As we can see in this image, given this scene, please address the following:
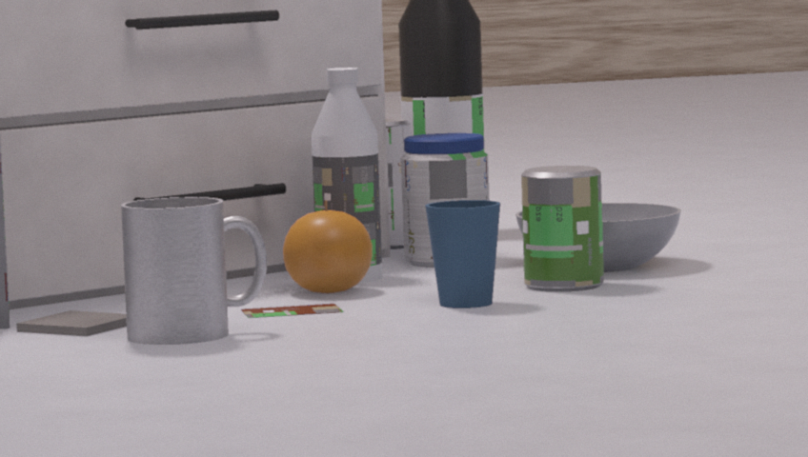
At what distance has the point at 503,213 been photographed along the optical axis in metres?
3.099

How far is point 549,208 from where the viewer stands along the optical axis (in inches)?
96.41

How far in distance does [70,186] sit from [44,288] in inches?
3.83

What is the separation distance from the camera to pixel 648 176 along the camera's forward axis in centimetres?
346.0

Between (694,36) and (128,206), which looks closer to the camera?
(128,206)

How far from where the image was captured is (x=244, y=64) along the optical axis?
2.600 metres

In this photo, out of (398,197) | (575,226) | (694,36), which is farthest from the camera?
(694,36)

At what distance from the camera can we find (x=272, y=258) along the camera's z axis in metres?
2.639

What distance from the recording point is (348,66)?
268.2 cm

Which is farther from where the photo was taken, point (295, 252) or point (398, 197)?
point (398, 197)

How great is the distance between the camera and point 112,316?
2349mm

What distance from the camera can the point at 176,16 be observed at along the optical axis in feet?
8.224

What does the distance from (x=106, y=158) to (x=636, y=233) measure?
0.505 m

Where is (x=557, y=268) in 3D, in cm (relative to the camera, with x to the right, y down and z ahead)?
(14.1, 3.7, 245.4)

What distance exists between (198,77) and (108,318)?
0.325 meters

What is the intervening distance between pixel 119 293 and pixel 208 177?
143 mm

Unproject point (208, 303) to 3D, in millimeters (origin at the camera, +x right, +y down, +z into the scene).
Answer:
(-164, 62, 2240)
